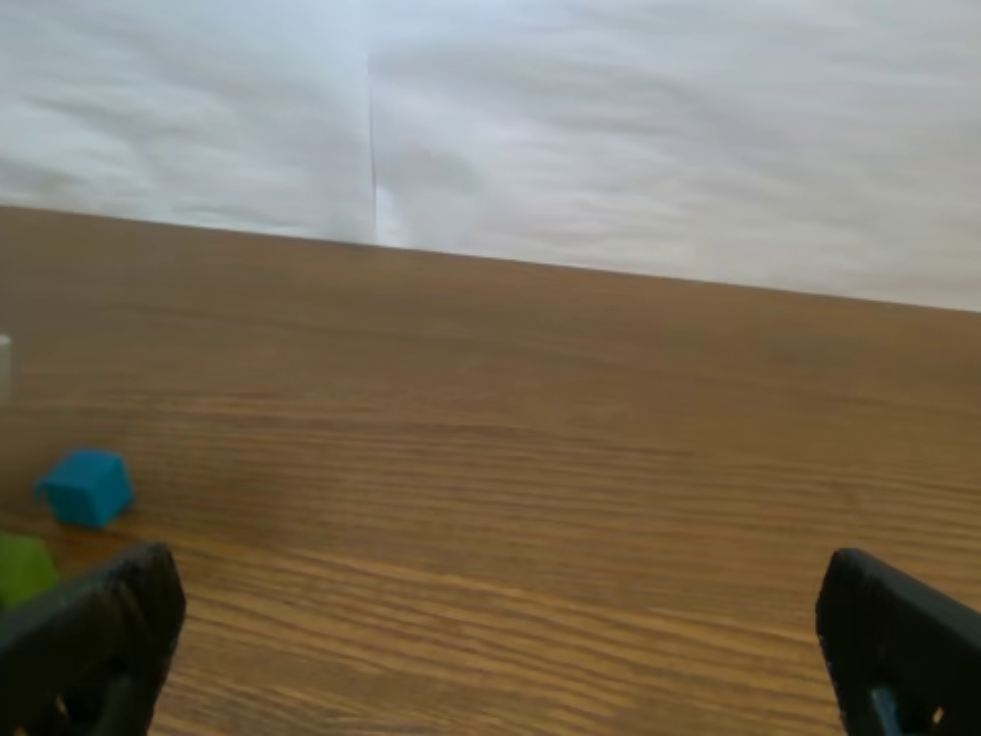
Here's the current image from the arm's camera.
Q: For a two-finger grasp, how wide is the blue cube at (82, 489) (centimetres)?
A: 4.0 cm
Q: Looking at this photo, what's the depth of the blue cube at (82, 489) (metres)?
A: 0.321 m
